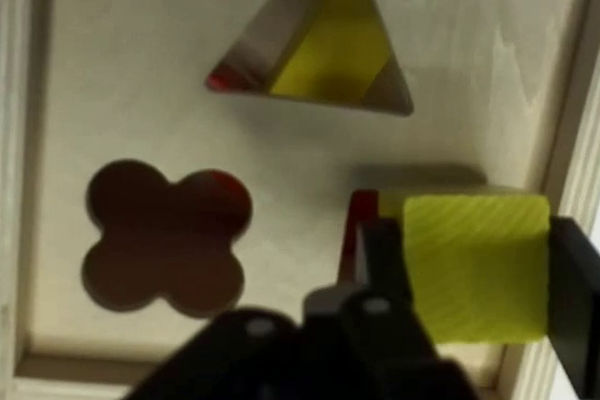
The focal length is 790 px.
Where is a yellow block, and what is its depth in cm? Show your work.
Location: (475, 237)
Opposite edges: (476, 195), (476, 342)
Apparent size = 342 - 195 = 147 px
Real size ≈ 3.0 cm
Distance = focal length * real size / apparent size = 790 * 3.0 / 147 = 16.1 cm
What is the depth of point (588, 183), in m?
0.189
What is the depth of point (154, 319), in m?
0.195
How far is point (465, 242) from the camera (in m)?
0.162
